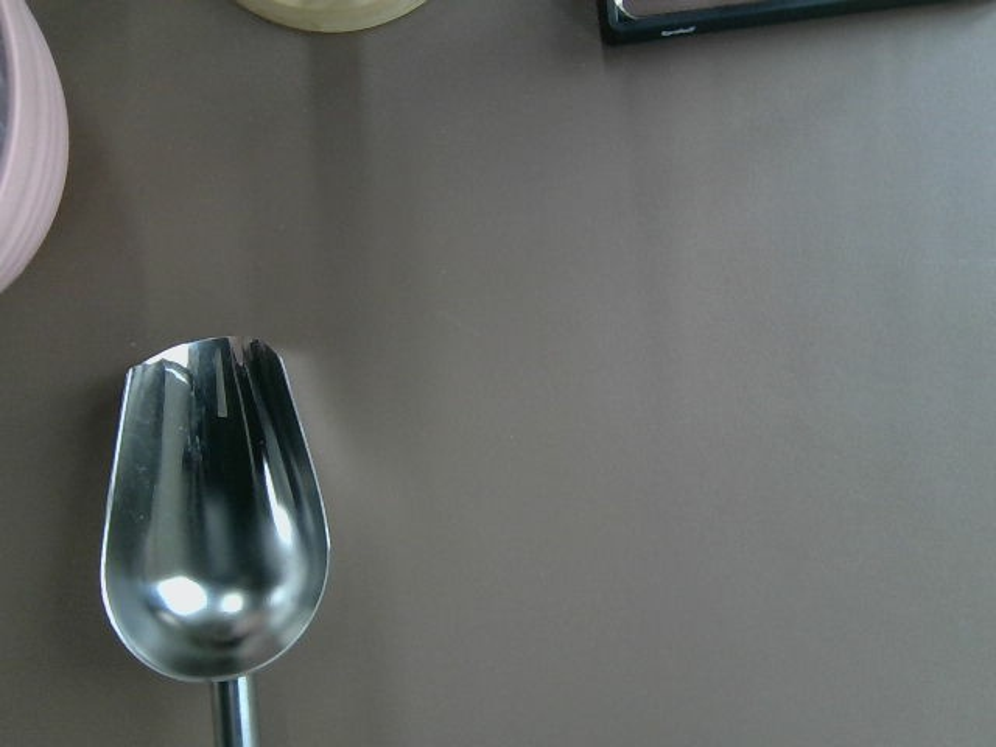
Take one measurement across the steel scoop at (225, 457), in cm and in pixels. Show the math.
Actual span ≈ 14.8 cm
Opposite edges: (200, 679), (240, 338)
Apparent span = √((240 - 200)² + (679 - 338)²) = 343 px
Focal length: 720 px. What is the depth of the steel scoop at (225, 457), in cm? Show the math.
Depth = focal length · actual span / apparent span = 720 · 14.8 / 343 = 31.1 cm
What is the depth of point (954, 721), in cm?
35.3
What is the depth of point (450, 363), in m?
0.342
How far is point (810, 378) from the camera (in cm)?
34.7
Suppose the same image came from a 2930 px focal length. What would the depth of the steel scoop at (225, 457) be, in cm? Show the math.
Depth = focal length · actual span / apparent span = 2930 · 14.8 / 343 = 126.4 cm
